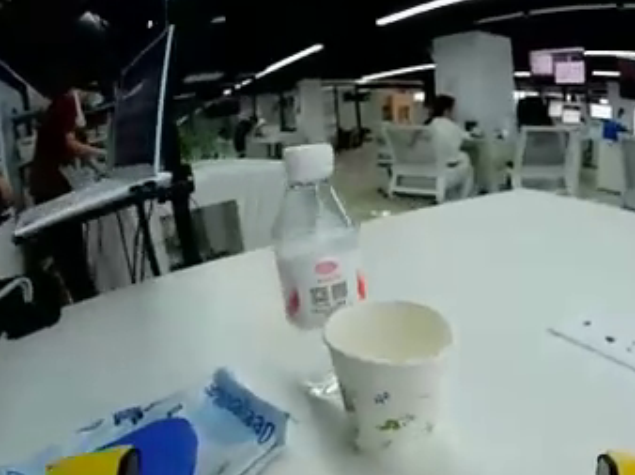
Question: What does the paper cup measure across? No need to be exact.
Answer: About 59 mm.

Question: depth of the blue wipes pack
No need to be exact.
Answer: About 209 mm.

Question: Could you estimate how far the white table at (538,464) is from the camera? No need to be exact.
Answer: About 205 mm.

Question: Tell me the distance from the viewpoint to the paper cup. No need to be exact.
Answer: About 186 mm.

